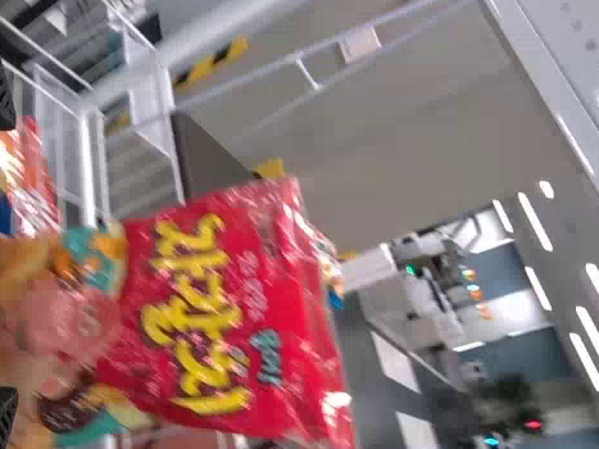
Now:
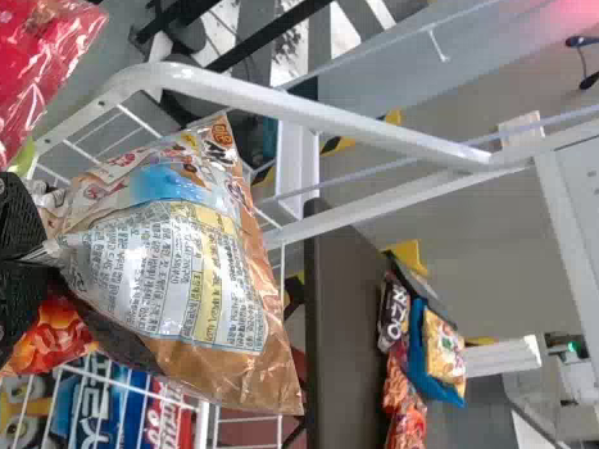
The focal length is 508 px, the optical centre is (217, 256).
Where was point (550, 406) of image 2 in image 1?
[399, 322]
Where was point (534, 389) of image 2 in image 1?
[385, 309]
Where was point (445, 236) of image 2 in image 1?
[305, 150]
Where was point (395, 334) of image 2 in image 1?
hidden
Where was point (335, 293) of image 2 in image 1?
hidden
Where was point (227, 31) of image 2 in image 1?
out of view
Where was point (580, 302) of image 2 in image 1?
[503, 12]
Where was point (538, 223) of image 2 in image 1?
[384, 125]
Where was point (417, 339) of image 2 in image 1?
hidden
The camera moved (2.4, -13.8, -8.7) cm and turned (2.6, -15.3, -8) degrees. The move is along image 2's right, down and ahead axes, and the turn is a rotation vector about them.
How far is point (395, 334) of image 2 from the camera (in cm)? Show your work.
In image 1: hidden, so can't triangulate
Depth by eye ≈ 133.8 cm
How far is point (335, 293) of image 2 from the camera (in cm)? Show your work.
In image 1: hidden, so can't triangulate
Depth by eye ≈ 122.7 cm
